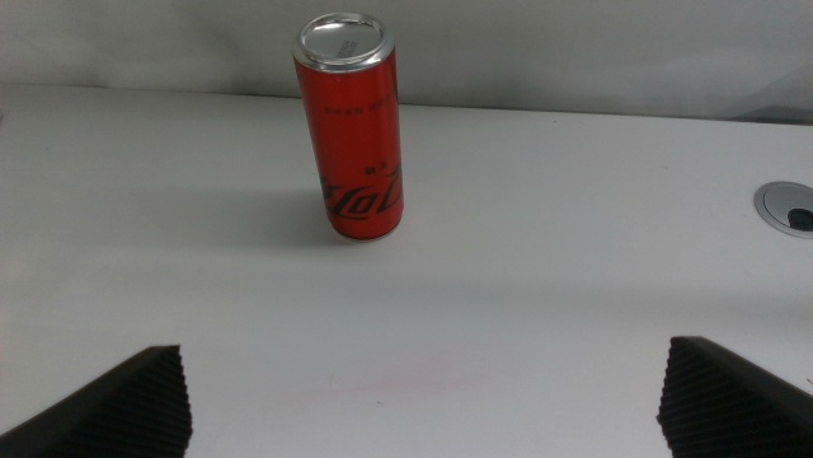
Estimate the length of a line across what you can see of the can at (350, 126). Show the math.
Actual size: about 5.4 cm
Edges: (309, 129), (397, 123)
Size in the image = sqrt((397 - 309)^2 + (129 - 123)^2) = 88 px
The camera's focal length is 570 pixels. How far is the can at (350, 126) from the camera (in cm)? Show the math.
Distance = focal length * actual size / size in the image = 570 * 5.4 / 88 = 35.0 cm
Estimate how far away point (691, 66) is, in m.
0.496
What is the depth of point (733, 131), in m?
0.487
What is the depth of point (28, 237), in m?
0.428
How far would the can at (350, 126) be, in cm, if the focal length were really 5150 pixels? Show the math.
Distance = focal length * actual size / size in the image = 5150 * 5.4 / 88 = 316.0 cm
